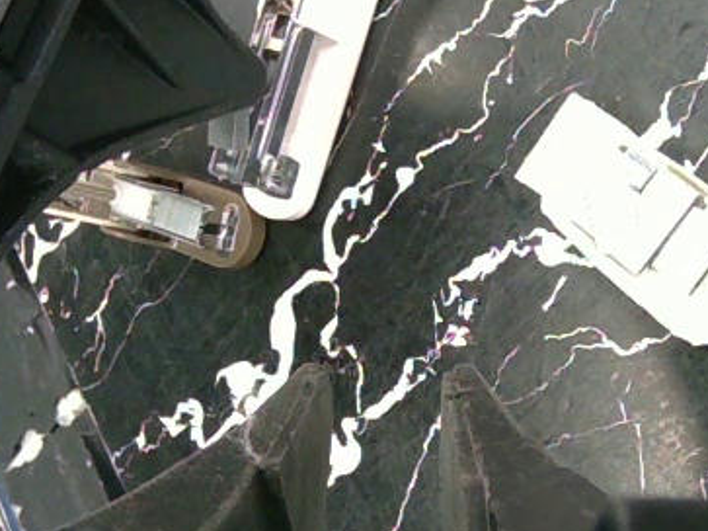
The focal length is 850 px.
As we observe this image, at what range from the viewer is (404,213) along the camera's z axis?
0.879 ft

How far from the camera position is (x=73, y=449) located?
1.216ft

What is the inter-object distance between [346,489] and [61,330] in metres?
0.167

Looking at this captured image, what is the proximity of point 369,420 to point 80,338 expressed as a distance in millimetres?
156

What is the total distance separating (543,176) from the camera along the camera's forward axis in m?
0.228

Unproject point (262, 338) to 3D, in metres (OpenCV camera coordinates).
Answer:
(-0.032, 0.026, 0.303)

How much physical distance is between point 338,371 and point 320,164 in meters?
0.069

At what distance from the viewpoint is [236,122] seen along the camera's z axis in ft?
0.898

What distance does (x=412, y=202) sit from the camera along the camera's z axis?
267mm

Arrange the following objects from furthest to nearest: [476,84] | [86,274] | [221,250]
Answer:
[86,274], [221,250], [476,84]

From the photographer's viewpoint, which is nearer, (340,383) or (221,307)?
(340,383)

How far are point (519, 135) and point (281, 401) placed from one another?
146 millimetres

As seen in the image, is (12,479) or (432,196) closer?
(432,196)

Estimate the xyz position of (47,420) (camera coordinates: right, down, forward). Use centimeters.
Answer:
(-13.4, 6.9, 38.3)

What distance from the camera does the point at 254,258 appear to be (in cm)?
30.7

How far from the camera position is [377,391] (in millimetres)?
270

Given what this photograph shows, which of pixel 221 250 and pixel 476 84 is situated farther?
pixel 221 250

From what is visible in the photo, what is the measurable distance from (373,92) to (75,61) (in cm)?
10.3

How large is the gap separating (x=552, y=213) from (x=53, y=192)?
124mm

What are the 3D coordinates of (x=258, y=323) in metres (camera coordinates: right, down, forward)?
(-0.033, 0.021, 0.304)

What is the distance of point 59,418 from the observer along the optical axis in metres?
0.378

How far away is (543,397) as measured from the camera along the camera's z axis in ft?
0.768

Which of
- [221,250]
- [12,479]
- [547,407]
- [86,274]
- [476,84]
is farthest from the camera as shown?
[12,479]
